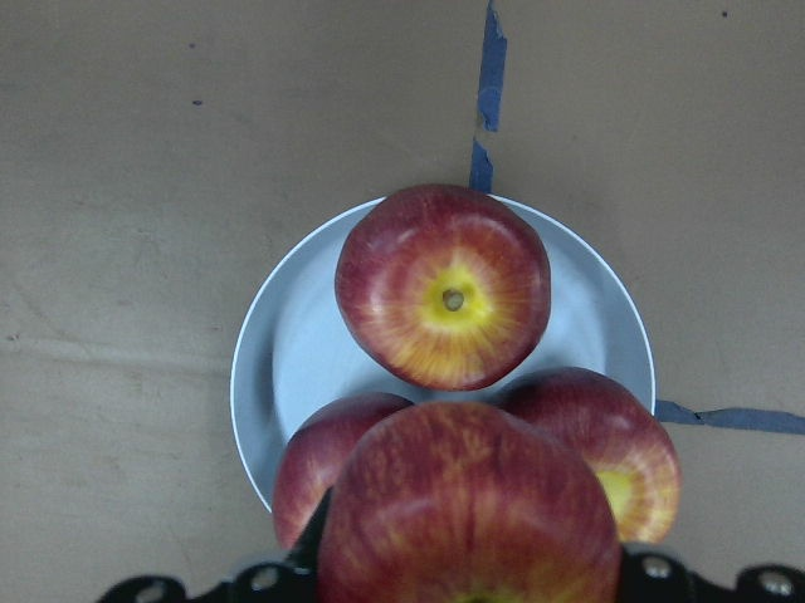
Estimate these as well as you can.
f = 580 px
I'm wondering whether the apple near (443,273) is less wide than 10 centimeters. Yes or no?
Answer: Yes
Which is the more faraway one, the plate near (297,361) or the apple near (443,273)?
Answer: The plate is further.
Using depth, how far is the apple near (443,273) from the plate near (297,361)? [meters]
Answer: Somewhere around 0.106 meters.
